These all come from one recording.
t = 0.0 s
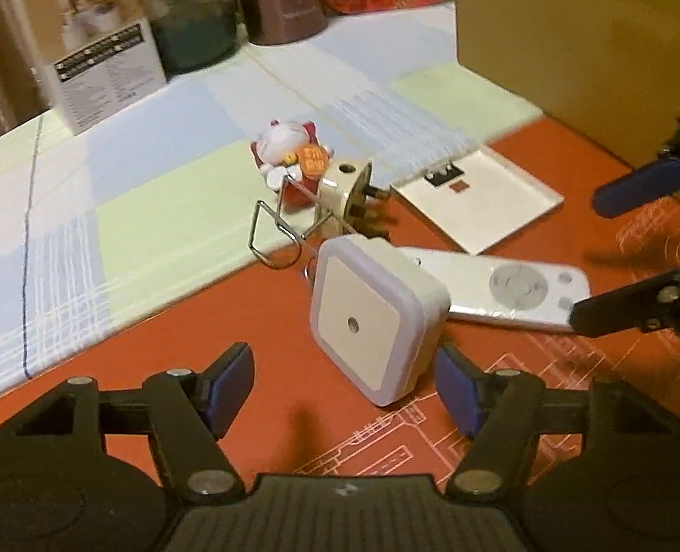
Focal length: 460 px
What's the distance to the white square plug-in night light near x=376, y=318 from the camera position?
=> About 18.6 centimeters.
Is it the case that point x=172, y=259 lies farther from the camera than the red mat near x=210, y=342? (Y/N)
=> Y.
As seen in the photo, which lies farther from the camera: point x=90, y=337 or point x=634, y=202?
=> Point x=90, y=337.
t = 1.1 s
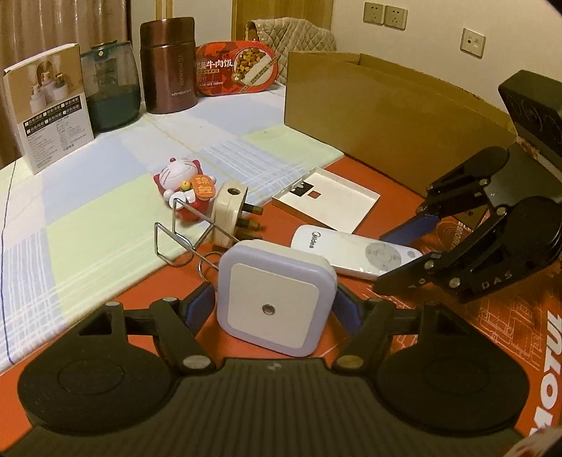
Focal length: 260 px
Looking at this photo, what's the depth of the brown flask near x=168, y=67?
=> About 39.4 centimeters.
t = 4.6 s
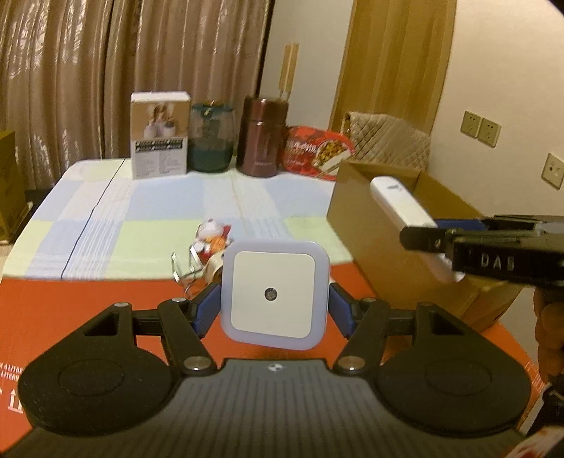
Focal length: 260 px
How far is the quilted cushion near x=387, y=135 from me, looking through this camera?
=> About 78.4 centimeters.
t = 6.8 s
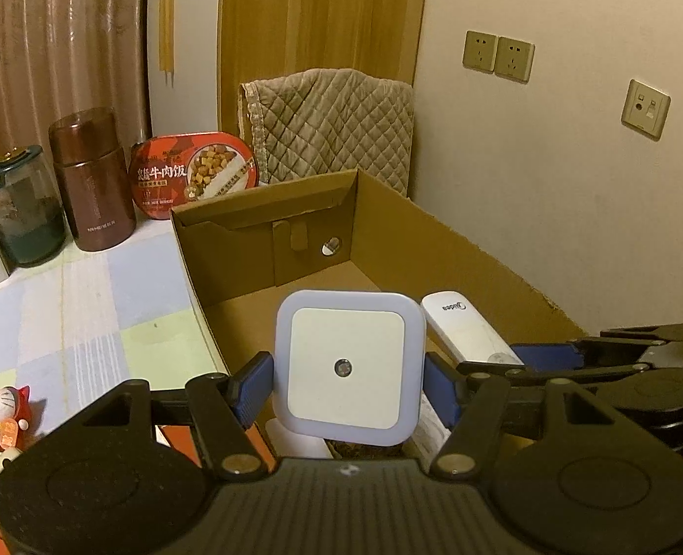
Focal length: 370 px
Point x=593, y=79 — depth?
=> About 48.9 centimeters.
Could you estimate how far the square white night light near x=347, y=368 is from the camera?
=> About 13.9 centimeters.
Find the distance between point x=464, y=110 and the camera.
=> About 75.1 centimeters.
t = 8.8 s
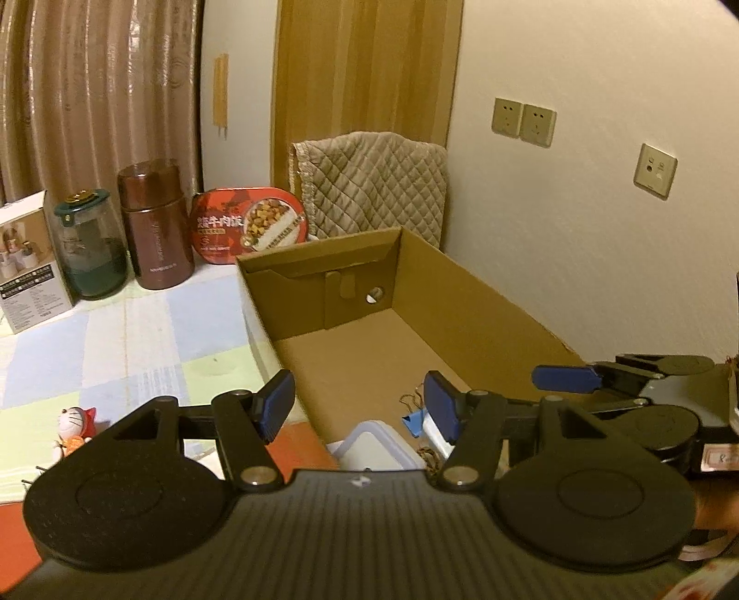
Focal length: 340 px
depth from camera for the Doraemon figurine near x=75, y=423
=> About 23.4 centimeters.
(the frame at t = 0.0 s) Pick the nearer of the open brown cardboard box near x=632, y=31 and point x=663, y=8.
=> The open brown cardboard box near x=632, y=31.
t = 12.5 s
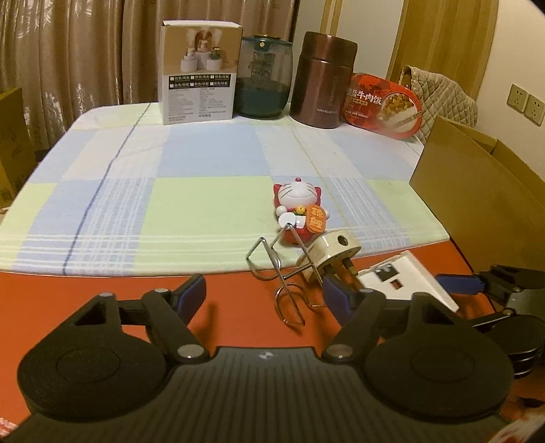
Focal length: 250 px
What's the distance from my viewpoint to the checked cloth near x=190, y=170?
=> About 31.1 centimeters.
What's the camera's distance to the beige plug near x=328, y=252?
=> About 18.3 centimeters.
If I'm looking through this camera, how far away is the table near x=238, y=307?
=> About 18.8 centimeters.
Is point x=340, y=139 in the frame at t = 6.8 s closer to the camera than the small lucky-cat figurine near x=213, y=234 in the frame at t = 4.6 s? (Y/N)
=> N.
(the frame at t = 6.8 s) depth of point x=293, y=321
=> About 14.5 centimeters.
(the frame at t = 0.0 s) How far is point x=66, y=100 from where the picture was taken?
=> About 40.8 centimeters.
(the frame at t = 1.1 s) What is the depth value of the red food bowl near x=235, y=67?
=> About 51.0 centimeters.
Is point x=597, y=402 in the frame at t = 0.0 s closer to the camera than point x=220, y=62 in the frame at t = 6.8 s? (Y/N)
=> Y.
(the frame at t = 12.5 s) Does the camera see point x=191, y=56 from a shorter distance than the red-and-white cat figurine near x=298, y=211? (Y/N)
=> N.
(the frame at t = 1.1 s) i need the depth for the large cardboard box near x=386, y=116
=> About 27.7 centimeters.
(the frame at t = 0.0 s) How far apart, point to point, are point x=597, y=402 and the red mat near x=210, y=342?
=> About 21.0 centimeters.
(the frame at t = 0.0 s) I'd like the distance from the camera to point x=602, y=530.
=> About 4.7 centimeters.
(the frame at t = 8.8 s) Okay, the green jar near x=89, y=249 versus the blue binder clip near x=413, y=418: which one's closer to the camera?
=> The blue binder clip.
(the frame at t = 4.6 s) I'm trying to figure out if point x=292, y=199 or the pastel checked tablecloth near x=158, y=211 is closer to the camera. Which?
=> The pastel checked tablecloth near x=158, y=211.
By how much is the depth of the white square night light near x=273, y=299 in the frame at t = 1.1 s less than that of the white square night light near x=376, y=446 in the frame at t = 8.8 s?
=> 10.8 centimeters.
